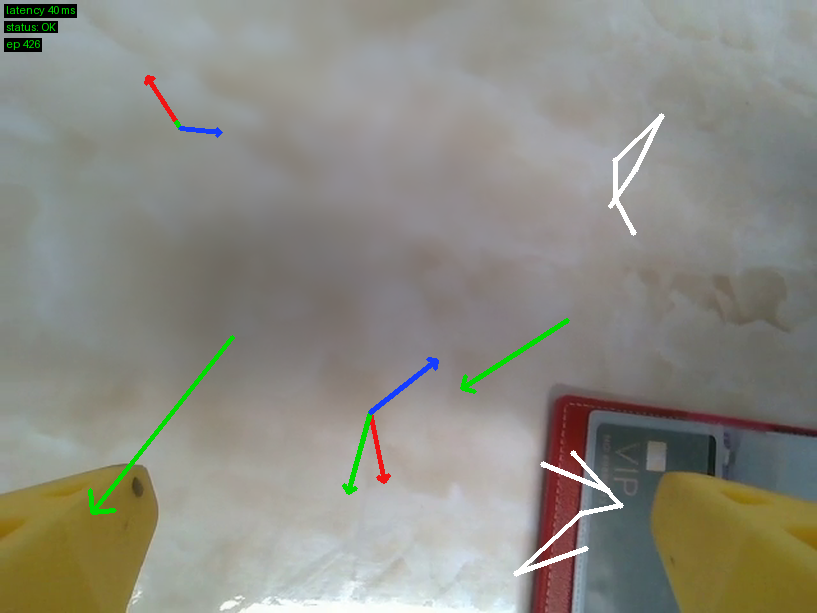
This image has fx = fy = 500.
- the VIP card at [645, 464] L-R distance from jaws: 9 centimeters right
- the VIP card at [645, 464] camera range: 19 centimeters
